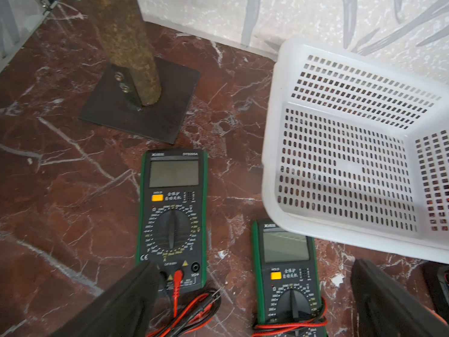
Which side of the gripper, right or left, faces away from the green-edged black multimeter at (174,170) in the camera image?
right

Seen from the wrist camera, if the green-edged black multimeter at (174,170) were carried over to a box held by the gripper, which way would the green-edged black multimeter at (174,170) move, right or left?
right

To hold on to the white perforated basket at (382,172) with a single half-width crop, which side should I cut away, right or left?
left

